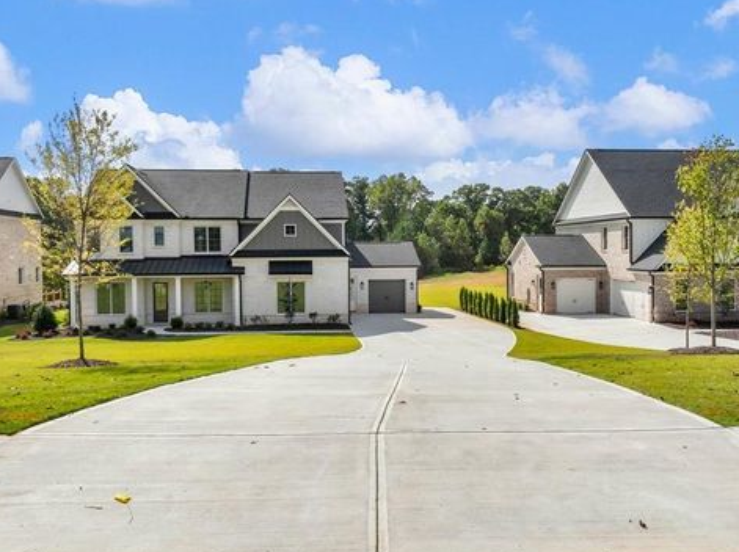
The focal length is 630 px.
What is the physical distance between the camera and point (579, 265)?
39.5 metres

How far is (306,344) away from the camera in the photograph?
25.4 metres

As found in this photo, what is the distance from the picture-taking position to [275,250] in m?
33.7

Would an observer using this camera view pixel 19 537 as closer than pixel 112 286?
Yes

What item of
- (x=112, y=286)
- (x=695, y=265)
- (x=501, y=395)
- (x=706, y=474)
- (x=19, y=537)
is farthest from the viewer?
(x=112, y=286)

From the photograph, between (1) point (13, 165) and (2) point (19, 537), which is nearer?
(2) point (19, 537)

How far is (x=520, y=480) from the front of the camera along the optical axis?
7.95 metres

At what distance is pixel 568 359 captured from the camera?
1926cm

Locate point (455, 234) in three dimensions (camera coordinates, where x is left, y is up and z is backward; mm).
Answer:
(-10582, 5138, -77841)

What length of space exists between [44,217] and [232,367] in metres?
34.0

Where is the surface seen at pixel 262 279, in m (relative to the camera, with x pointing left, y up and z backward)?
(5.64, -0.19, -33.49)

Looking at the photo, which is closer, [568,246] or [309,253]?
[309,253]

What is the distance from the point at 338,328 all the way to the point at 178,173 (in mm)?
14452

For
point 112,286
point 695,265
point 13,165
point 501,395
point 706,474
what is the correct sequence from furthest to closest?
point 13,165 > point 112,286 > point 695,265 > point 501,395 > point 706,474

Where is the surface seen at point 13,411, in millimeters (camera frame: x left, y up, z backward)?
(6201, -2356, -11106)

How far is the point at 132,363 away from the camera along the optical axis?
20388mm

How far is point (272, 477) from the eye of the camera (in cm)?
807

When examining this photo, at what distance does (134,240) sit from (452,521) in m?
31.0

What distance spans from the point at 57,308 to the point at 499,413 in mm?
40349

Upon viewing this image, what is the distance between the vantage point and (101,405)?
1192cm

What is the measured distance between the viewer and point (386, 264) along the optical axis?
4037cm

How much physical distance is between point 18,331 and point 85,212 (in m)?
16.3

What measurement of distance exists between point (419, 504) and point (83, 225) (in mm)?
16597
